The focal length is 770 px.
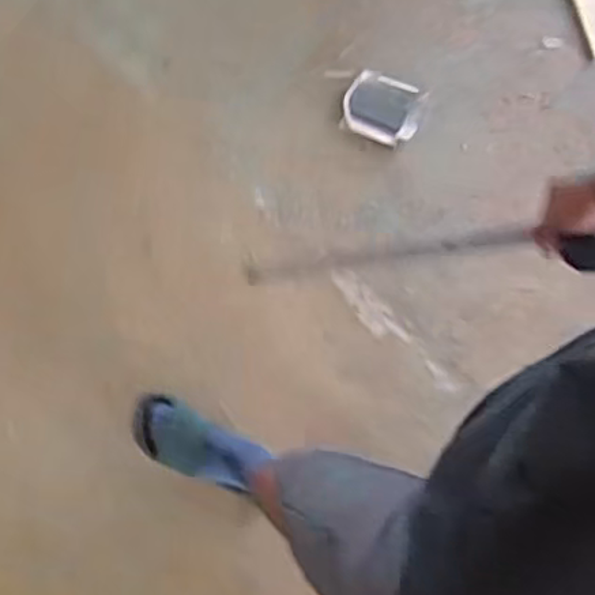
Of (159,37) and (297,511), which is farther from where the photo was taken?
(159,37)

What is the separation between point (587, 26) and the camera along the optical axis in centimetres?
167.7

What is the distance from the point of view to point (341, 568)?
741 millimetres

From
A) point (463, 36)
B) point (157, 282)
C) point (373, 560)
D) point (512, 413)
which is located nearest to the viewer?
point (512, 413)

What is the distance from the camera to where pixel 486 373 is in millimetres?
1502

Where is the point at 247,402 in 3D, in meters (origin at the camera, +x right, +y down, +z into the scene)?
(-0.095, 0.185, 1.463)

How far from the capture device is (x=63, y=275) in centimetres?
150.1

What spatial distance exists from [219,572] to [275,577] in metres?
0.091

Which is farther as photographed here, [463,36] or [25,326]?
[463,36]

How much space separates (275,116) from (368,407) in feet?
2.016

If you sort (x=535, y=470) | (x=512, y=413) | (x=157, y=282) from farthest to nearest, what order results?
(x=157, y=282)
(x=512, y=413)
(x=535, y=470)

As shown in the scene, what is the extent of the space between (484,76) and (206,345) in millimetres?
815

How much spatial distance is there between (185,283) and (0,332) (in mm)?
363

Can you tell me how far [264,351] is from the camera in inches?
58.88

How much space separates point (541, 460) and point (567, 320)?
111.2 cm

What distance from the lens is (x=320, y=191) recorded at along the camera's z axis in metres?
1.576

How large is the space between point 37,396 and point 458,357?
0.769m

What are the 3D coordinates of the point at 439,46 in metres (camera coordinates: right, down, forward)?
(0.310, -0.546, 1.669)

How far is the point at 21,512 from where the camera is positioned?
4.371 ft

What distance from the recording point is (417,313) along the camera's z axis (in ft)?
5.009

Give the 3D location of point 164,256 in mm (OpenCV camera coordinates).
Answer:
(-266, -81, 1534)

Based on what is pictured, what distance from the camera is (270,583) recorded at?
1368 mm

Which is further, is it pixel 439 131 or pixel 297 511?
pixel 439 131
